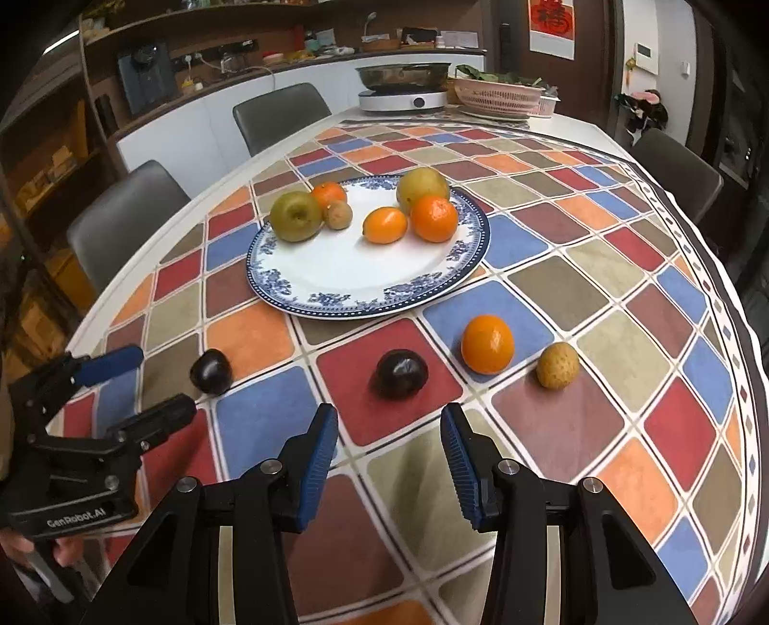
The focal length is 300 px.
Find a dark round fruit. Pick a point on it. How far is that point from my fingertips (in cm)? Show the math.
Where the fingertips would meet: at (391, 413), depth ≈ 12.9 cm
Dark round fruit: at (402, 372), depth ≈ 14.7 cm
Ahead = object depth − fingertip depth = 14.7 − 12.9 = 1.8 cm
Right of the fingertips ≈ 0.5 cm
Down from the fingertips ≈ -1.6 cm
Straight-line distance = √(ahead² + right² + down²) = √(1.8² + 0.5² + (-1.6)²) = 2.5 cm
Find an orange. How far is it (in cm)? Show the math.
Position in the image: (487, 339)
Edges: (487, 315), (487, 374)
Size in the image = 374 − 315 = 59 px
True size ≈ 3.2 cm
Depth = focal length × true size ÷ size in the image = 300 × 3.2 ÷ 59 = 16.3 cm
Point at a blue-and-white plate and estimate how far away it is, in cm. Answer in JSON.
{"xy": [335, 274], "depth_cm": 22.6}
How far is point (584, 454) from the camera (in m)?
0.13
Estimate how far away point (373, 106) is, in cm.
59.8
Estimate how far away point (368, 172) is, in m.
0.36
